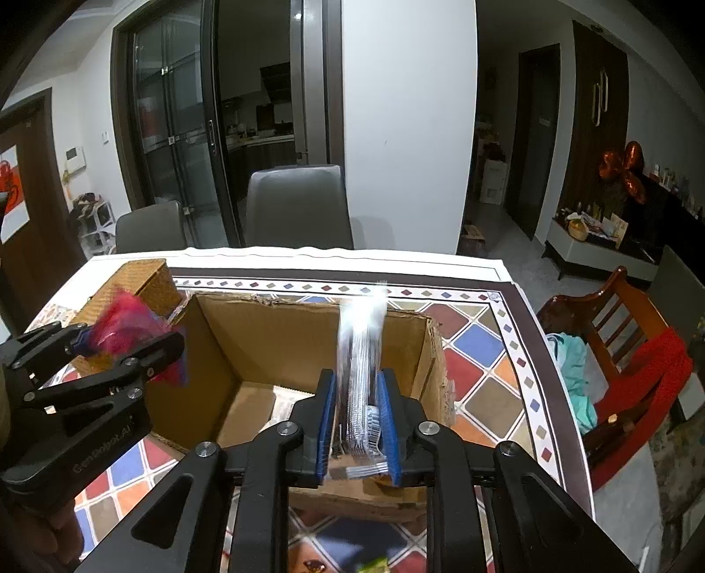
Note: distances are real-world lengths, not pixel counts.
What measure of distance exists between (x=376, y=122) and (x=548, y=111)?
6.891 feet

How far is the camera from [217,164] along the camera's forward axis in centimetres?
127.0

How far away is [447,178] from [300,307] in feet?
3.95

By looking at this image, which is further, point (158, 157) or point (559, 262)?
point (559, 262)

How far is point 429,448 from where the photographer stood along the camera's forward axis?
2.81 inches

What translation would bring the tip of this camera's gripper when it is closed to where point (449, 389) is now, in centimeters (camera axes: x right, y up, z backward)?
(5.8, -1.8, -2.9)

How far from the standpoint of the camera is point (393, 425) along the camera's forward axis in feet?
0.27

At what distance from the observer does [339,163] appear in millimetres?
1161

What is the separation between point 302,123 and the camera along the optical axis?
4.098ft

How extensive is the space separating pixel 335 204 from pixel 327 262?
0.46 meters

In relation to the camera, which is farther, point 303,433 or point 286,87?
point 286,87

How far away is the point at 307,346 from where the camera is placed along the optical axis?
0.26m

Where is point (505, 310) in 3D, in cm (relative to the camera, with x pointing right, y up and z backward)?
(26.8, -1.2, -43.9)

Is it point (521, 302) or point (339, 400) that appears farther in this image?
point (521, 302)

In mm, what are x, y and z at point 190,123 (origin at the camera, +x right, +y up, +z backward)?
(-986, 1071, -1122)

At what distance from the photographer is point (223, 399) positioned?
0.29 meters

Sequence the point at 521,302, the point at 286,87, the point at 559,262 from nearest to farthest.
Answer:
1. the point at 521,302
2. the point at 559,262
3. the point at 286,87

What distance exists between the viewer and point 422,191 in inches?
47.70

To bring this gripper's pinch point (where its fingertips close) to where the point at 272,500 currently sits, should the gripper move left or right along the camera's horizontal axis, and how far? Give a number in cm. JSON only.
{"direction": "left", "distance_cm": 2.1}

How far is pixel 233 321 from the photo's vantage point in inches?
9.84

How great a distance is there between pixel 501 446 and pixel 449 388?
3.72 inches

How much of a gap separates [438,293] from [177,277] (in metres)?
0.58

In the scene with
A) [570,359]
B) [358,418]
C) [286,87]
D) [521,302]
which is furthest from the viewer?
[286,87]

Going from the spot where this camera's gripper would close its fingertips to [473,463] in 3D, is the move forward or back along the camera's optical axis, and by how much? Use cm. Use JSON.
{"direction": "back", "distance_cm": 6.4}

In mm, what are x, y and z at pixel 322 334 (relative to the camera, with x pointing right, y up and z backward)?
(-31, -28, -242)

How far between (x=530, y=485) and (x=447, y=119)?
131.0cm

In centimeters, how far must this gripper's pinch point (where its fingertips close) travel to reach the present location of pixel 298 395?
18.8
